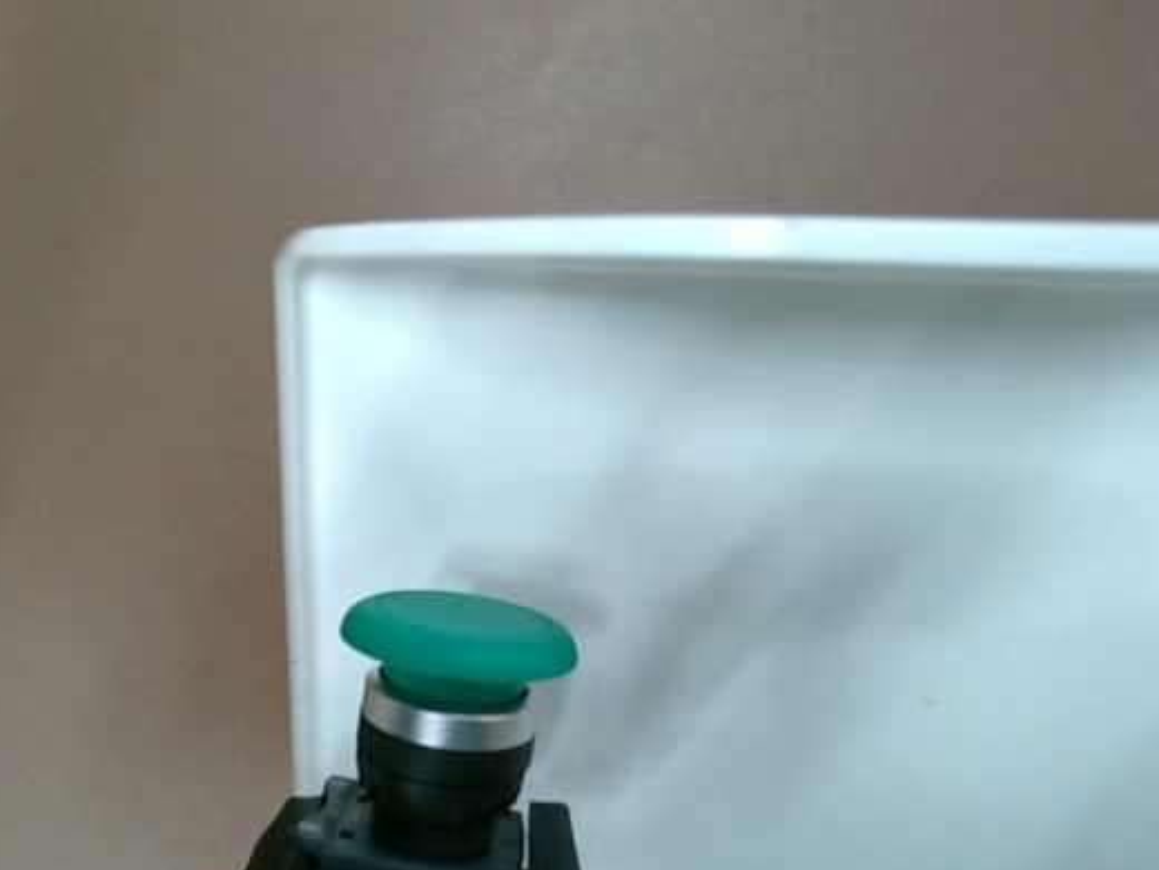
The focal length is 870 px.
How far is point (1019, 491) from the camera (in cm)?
27.1
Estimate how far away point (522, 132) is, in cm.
22.7
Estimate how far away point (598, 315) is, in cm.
21.8
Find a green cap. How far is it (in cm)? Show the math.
Position in the image: (453, 652)
Edge pixels: (362, 651), (576, 651)
Size in pixels = 576 - 362 = 214 px
Physical size ≈ 3.6 cm
Distance = focal length × physical size / size in pixels = 870 × 3.6 / 214 = 14.6 cm
